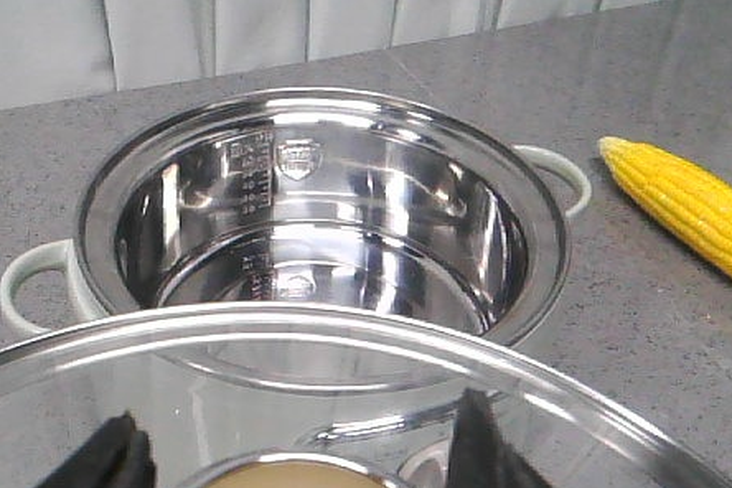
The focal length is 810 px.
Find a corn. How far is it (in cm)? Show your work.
Position in the image: (722, 225)
Edge pixels: (676, 236), (717, 178)
Size in pixels = √((717 - 676)² + (236 - 178)²) = 71 px
Physical size ≈ 5.0 cm
Distance from the camera = focal length × physical size / size in pixels = 810 × 5.0 / 71 = 57.0 cm
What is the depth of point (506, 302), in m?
0.37
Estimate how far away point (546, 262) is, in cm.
36.7
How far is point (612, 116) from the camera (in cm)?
74.4
